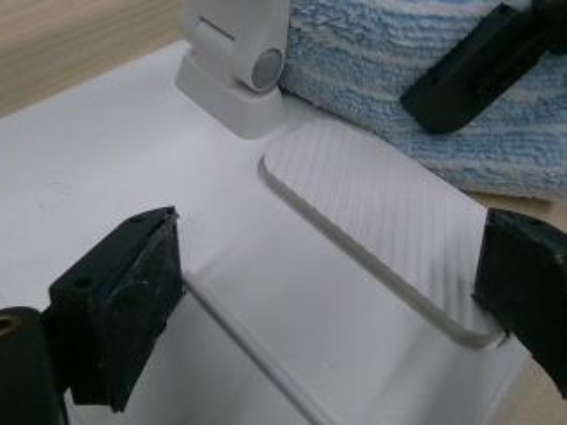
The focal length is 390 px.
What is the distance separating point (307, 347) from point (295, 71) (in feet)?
0.305

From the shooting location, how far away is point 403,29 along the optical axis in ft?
0.370

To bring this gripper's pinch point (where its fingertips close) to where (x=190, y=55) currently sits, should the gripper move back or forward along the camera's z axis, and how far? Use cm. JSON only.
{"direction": "forward", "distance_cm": 2.7}

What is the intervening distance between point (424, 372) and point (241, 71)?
0.103 meters

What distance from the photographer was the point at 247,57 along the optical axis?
0.122 metres

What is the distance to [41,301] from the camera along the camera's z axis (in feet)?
0.329

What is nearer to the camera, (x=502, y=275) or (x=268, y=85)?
(x=502, y=275)

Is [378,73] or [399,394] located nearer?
[399,394]

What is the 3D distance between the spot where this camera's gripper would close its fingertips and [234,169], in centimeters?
4.0

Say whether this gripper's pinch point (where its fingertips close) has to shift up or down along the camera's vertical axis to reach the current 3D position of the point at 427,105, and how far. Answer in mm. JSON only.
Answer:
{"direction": "up", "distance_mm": 42}

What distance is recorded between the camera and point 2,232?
0.112 metres

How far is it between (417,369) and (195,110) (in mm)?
113

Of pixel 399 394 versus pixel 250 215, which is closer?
pixel 399 394

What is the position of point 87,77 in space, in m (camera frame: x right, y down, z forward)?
(-0.089, -0.062, 0.178)

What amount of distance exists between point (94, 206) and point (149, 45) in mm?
114

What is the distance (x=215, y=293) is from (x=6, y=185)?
0.252 ft

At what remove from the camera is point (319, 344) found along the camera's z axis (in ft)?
0.316

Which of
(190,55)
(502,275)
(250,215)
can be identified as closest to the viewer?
(502,275)

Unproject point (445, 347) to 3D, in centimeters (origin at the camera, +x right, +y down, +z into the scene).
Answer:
(4.2, 3.5, 9.7)

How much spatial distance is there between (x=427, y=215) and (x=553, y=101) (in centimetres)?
6.1

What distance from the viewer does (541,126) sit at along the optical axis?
0.128 metres

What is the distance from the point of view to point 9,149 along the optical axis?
0.429 ft

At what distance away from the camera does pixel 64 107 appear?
0.144m

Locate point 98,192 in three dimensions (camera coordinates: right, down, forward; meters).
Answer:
(-0.058, -0.006, 0.122)

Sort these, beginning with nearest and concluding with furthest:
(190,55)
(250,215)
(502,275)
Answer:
(502,275) < (250,215) < (190,55)

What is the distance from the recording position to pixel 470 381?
93 millimetres

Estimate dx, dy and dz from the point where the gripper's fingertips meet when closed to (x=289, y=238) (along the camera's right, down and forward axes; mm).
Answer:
(-12, 0, 1)
